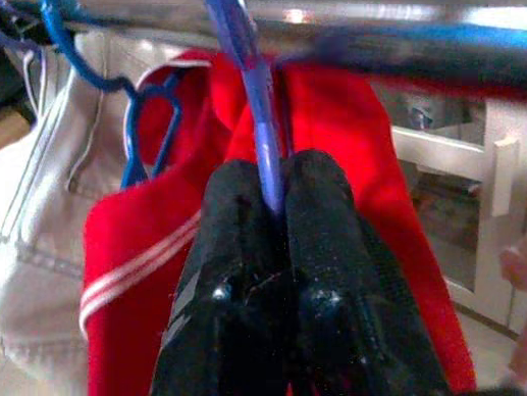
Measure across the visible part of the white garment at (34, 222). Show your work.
Physical size ≈ 16.7 cm
Edges: (11, 360), (56, 93)
Apparent size = sqrt((56 - 11)^2 + (360 - 93)^2) = 271 px
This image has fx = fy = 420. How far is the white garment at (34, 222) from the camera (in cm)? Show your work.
Distance from the camera = focal length * physical size / apparent size = 420 * 16.7 / 271 = 25.9 cm
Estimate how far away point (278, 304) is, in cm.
6.3
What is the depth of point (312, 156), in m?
0.087
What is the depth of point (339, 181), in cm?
8.0
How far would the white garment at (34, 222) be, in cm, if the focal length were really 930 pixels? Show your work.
Distance from the camera = focal length * physical size / apparent size = 930 * 16.7 / 271 = 57.3 cm
